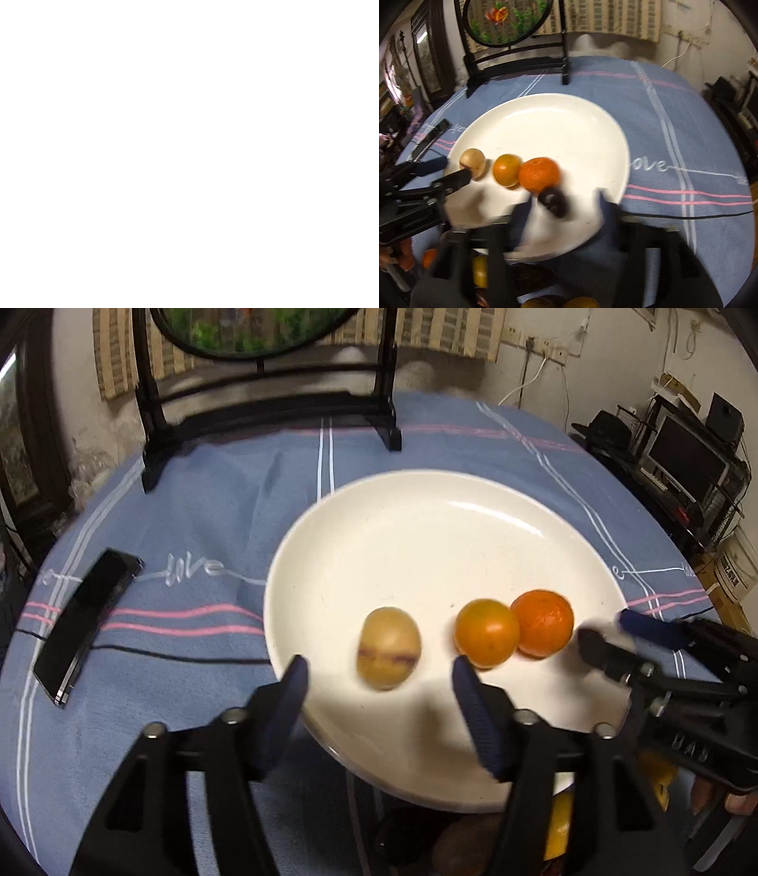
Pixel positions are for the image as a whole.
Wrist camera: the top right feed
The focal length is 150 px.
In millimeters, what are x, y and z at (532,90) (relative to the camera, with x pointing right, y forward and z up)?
(-88, 342, 165)

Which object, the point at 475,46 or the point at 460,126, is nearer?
the point at 460,126

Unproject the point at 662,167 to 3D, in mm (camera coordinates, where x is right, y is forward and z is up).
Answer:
(129, 165, -17)

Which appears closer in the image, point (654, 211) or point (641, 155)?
point (654, 211)

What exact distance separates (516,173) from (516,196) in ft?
0.10

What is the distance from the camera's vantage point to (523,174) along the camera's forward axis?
14.5 centimetres

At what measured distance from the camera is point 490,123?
0.23m

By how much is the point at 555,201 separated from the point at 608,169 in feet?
0.24

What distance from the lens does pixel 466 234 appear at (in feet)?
0.19

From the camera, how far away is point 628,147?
19.3 centimetres

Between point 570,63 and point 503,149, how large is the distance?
39.8 centimetres

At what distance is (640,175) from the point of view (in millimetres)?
164

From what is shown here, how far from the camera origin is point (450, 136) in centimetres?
25.7

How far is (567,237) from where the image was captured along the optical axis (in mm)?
116

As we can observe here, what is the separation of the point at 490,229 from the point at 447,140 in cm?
30.3

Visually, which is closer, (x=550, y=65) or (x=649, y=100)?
(x=649, y=100)

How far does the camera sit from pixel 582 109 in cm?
22.0
